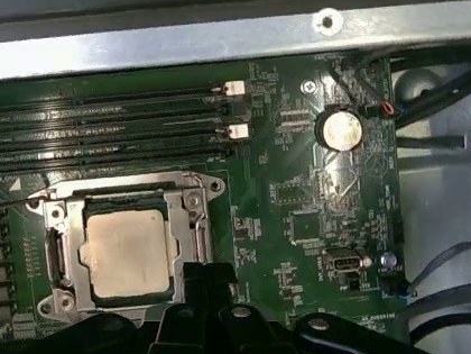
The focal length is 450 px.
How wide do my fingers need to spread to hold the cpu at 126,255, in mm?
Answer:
about 45 mm
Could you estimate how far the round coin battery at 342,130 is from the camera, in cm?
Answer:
about 22.8 cm
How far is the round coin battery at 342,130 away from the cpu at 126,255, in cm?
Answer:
about 12.8 cm
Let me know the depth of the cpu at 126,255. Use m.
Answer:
about 0.227 m
